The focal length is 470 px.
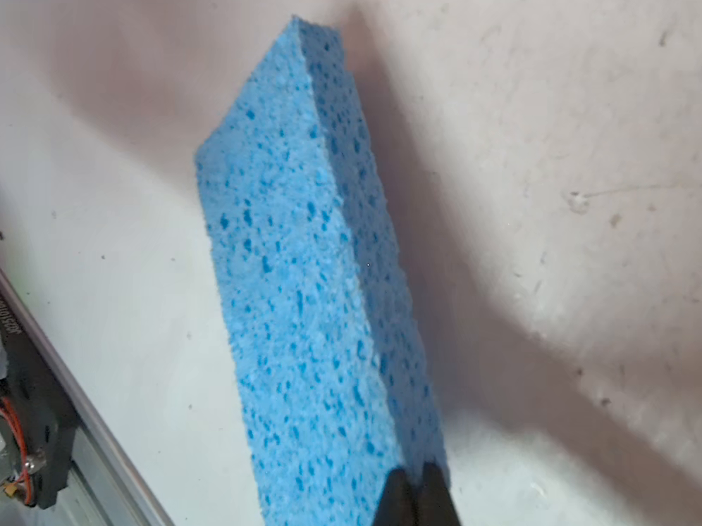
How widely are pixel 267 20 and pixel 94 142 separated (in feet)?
0.435

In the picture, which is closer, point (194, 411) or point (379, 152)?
point (379, 152)

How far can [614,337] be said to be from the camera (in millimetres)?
101

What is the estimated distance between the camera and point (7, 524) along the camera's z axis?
38.6 centimetres

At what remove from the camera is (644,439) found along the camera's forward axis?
0.100 m

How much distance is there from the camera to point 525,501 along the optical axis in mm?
121

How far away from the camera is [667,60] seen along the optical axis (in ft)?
0.279

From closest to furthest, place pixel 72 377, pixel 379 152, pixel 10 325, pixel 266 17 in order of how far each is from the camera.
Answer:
pixel 379 152 → pixel 266 17 → pixel 72 377 → pixel 10 325

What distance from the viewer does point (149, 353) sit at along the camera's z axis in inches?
9.28

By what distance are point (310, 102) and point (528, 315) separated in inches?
2.84

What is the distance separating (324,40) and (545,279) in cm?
7.9

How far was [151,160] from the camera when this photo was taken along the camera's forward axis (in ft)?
0.703

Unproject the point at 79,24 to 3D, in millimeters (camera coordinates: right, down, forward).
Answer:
(-131, -111, 243)

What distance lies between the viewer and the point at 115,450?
27.1 centimetres

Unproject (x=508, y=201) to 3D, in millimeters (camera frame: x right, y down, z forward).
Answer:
(39, -14, 111)

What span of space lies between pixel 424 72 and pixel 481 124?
0.071ft

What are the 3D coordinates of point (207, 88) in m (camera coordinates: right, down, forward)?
(-0.053, -0.063, 0.183)

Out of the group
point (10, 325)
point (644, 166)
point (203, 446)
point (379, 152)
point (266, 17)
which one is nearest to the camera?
point (644, 166)

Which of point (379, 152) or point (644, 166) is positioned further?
point (379, 152)

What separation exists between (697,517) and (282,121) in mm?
127

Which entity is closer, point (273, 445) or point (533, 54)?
point (533, 54)

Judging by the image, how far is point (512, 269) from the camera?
11.4 centimetres

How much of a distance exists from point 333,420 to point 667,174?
8.9 centimetres
